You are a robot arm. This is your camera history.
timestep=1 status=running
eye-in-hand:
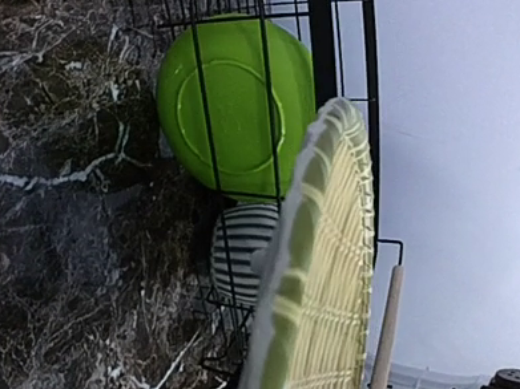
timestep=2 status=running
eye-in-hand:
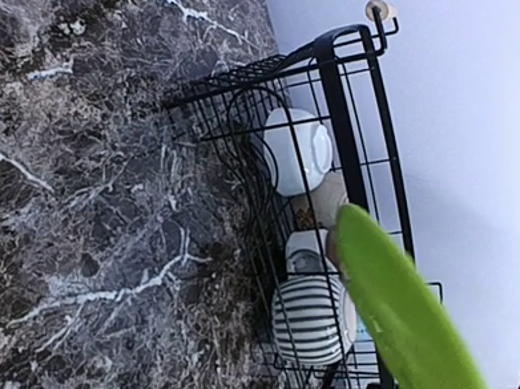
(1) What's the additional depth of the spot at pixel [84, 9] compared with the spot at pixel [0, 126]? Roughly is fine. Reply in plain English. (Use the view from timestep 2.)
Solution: Around 3 in, I think.
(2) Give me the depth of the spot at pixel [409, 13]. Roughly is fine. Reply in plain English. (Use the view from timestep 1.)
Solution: The depth is 25 in.
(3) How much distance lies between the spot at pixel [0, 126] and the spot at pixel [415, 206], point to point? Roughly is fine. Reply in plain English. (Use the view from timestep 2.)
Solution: Looks like 27 in.
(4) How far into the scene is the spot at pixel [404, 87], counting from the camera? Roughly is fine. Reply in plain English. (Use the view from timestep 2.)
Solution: About 28 in.
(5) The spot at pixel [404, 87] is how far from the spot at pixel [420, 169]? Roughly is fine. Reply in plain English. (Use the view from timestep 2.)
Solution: Approximately 5 in.
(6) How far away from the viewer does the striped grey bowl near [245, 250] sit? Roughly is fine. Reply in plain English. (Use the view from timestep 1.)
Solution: 16 in, roughly.
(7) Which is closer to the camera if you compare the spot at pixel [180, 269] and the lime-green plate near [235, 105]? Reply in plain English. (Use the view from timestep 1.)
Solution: The lime-green plate near [235, 105], it seems.
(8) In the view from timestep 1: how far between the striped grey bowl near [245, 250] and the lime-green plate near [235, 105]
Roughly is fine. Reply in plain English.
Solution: Looks like 5 in.
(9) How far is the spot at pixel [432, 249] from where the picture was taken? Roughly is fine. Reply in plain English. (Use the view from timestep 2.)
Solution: Somewhere near 30 in.
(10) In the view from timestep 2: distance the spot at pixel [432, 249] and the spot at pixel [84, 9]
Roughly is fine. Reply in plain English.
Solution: About 26 in apart.
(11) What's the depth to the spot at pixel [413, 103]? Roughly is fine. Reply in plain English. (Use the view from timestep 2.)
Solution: Estimated at 28 in.
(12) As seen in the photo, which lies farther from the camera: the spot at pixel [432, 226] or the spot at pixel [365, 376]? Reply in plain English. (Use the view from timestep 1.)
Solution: The spot at pixel [432, 226] is farther.
